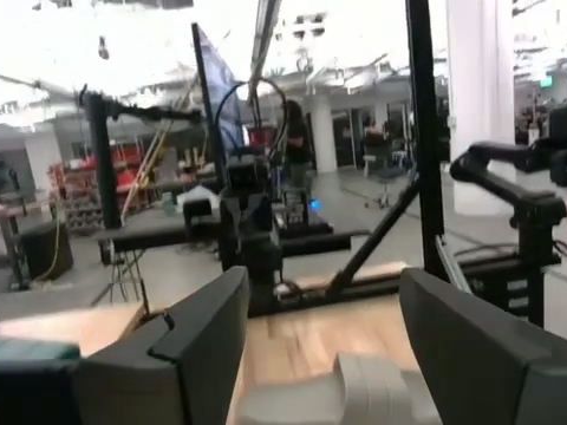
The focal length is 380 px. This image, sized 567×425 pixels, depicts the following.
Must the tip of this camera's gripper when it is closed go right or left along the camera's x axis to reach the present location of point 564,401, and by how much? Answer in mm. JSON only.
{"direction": "right", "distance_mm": 26}

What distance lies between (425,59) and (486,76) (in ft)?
10.861

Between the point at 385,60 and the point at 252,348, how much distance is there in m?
4.927

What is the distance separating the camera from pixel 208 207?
58.2cm

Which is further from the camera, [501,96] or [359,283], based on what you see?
[501,96]

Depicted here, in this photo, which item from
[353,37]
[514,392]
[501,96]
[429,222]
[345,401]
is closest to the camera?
[514,392]

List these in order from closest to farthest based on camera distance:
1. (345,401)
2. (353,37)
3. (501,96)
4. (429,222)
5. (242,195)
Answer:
(345,401) < (242,195) < (429,222) < (501,96) < (353,37)

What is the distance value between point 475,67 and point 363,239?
3.161 m

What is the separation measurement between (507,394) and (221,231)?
543mm

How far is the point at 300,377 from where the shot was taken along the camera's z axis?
541 mm

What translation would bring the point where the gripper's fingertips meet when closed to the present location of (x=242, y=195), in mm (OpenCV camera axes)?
(-72, -45, 462)

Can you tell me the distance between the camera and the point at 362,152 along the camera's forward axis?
5.050m

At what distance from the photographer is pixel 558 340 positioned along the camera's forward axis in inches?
2.50

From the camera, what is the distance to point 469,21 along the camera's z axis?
3.391 m

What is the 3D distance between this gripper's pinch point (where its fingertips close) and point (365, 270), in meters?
0.749

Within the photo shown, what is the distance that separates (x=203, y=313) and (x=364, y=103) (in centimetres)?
525.3

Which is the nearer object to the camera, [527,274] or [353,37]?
[527,274]

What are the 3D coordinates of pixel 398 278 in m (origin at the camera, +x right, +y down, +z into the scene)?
(0.239, 0.136, 0.789)

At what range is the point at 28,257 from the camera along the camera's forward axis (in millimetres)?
3681

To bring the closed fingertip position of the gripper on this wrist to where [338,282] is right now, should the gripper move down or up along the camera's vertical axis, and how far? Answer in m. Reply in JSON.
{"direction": "down", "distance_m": 0.119}

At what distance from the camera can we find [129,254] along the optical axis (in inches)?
42.73

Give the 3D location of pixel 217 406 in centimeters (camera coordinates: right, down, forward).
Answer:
(-1.4, 4.0, 7.9)

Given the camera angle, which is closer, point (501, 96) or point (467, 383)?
point (467, 383)

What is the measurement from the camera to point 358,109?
5026 mm

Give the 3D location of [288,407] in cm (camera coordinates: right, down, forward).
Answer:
(0.6, 22.6, 43.8)

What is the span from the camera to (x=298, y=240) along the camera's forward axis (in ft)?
3.407

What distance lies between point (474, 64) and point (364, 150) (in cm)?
183.0
